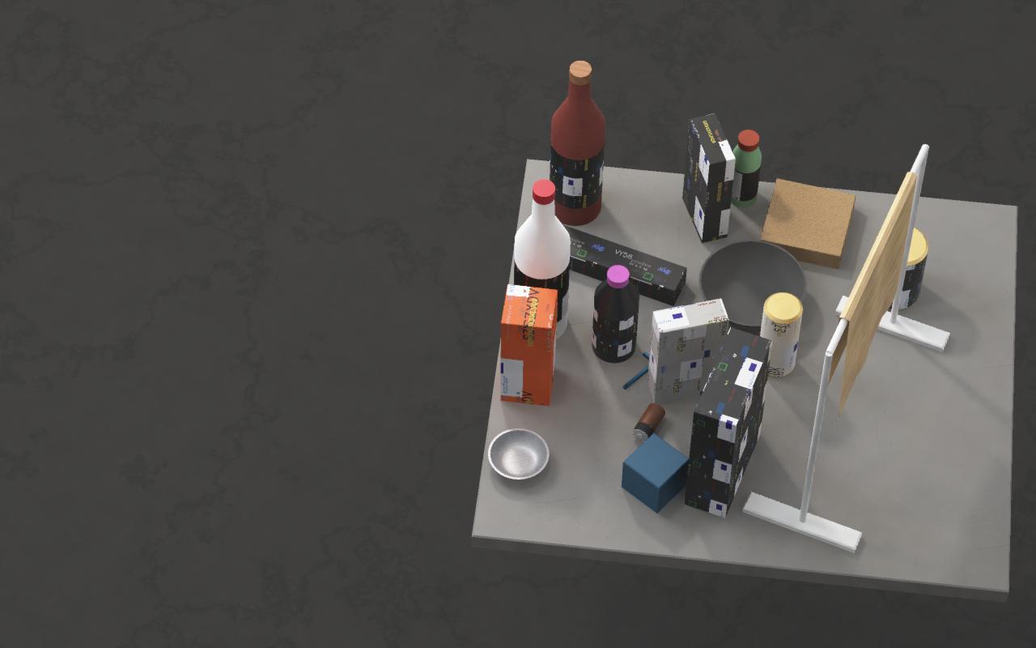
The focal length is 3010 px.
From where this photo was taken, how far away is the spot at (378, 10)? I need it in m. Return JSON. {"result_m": 5.49}
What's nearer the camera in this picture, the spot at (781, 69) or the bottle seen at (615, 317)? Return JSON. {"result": "bottle seen at (615, 317)"}
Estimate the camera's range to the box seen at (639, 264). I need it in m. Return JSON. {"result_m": 4.25}
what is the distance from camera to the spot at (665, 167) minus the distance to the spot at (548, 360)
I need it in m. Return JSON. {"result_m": 1.22}
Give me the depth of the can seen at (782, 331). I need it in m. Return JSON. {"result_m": 4.09}
